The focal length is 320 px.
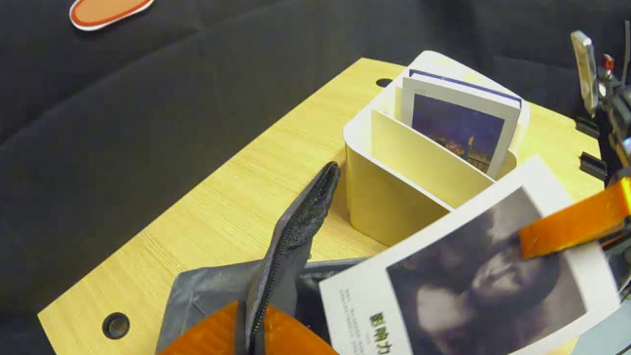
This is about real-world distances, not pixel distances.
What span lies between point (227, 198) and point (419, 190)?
362 millimetres

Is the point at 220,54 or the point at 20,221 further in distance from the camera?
the point at 220,54

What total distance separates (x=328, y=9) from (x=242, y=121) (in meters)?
0.394

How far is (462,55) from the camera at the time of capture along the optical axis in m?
1.020

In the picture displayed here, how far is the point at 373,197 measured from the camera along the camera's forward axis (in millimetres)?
416

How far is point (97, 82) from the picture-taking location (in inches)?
11.96

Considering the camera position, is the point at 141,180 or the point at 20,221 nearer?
the point at 20,221

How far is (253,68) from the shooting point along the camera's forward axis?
55.6 cm

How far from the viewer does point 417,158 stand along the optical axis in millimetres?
434

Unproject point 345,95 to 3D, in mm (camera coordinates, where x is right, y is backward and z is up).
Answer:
(83, -776, 237)

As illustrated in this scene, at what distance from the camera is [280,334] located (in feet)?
0.347

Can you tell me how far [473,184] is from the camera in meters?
0.400

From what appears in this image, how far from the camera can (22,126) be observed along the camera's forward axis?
0.778ft

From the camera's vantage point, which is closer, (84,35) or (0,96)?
(0,96)

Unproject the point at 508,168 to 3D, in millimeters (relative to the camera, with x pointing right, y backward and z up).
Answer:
(310, -425, 17)

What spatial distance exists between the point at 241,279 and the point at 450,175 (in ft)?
1.121

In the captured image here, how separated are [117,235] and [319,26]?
67.9cm

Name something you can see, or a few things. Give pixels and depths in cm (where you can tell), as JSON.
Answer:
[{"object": "white-bordered book", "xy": [478, 282]}, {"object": "wooden table", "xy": [205, 214], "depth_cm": 54.4}, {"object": "schoolbag", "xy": [293, 233]}, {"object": "dark cover", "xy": [459, 126], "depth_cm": 39.4}]
